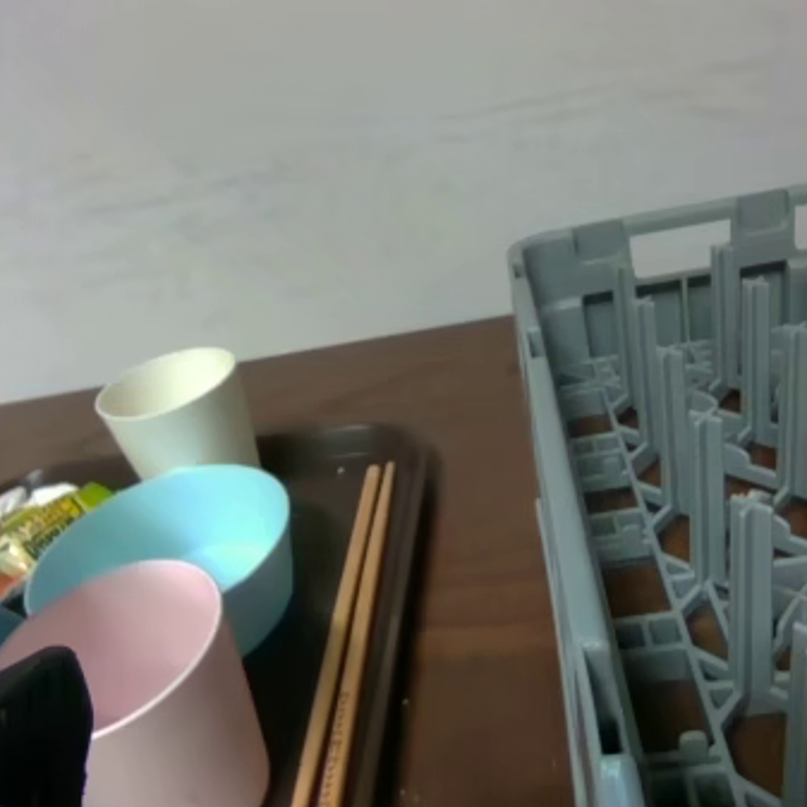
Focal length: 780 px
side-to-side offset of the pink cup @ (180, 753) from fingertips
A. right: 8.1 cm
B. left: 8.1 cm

B

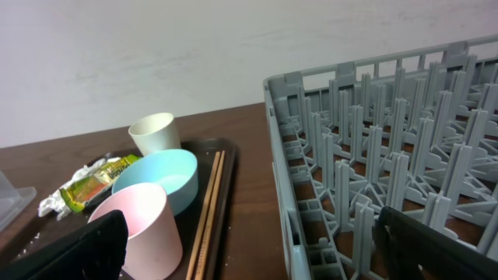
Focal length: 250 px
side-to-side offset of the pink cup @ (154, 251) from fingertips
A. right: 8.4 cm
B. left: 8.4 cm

B

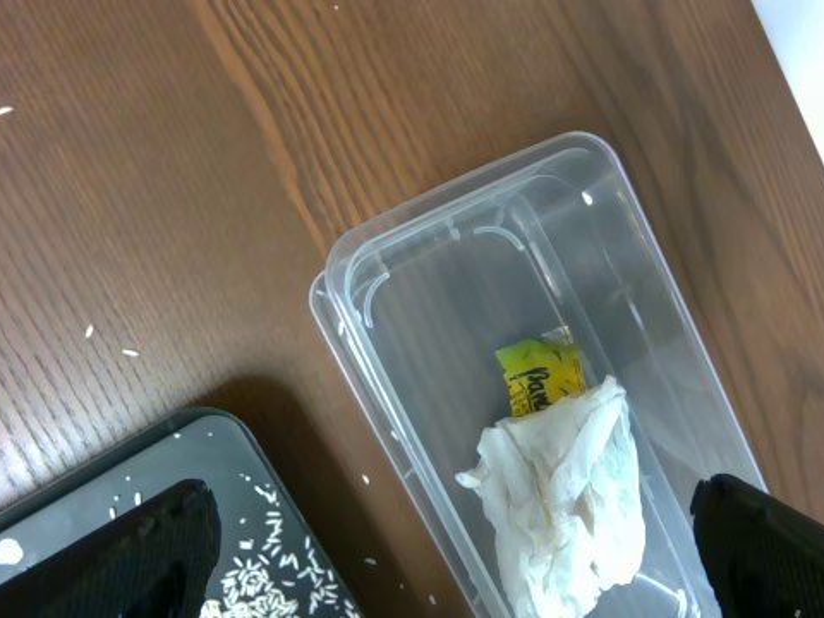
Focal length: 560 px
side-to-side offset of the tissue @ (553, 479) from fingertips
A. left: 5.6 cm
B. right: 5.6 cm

B

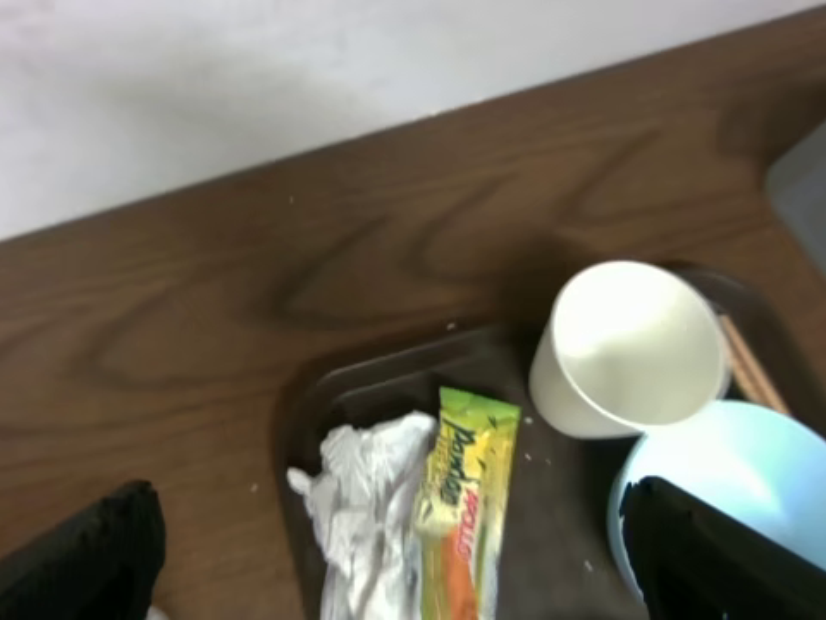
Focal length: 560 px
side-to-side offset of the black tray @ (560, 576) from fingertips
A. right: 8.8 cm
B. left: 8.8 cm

A

